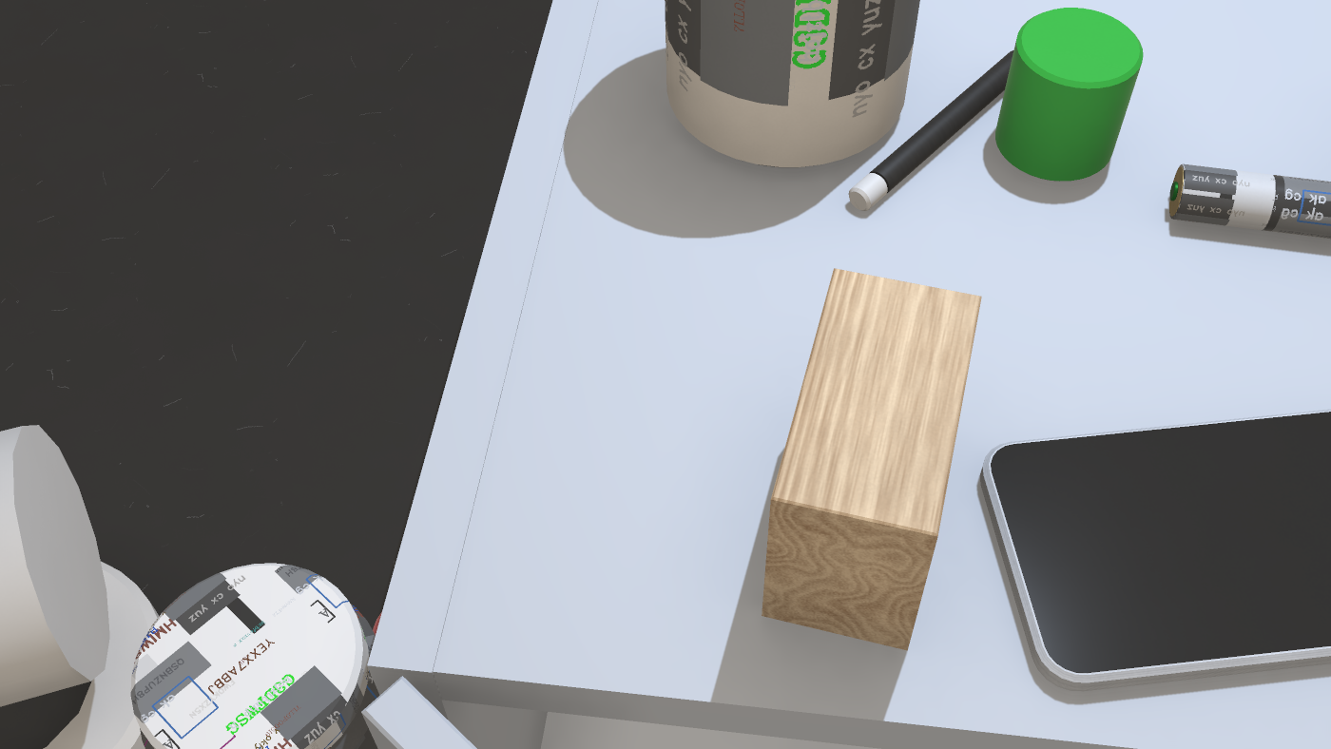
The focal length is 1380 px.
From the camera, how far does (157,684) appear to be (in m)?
0.437

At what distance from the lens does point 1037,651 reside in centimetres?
35.8

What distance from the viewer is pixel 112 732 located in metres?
0.547

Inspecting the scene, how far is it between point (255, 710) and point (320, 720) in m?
0.021

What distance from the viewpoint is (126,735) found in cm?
54.7

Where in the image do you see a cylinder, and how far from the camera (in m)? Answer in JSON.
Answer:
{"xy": [1067, 93], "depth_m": 0.442}

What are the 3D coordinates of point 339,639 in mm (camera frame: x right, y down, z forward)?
(-105, 86, 445)

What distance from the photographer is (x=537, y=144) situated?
1.602 feet

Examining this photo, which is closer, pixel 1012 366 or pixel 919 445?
pixel 919 445

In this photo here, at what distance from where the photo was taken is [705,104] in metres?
0.464

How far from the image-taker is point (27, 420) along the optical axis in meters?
0.686

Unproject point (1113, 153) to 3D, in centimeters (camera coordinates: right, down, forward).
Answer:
(15.6, -7.7, 48.1)

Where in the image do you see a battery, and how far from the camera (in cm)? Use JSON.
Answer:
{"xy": [1251, 201], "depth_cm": 44.4}

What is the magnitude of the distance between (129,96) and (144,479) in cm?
28.7

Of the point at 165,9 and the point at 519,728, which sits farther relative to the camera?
the point at 165,9

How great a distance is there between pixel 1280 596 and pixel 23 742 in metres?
0.453

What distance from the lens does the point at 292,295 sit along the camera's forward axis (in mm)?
734

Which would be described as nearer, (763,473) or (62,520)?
(763,473)
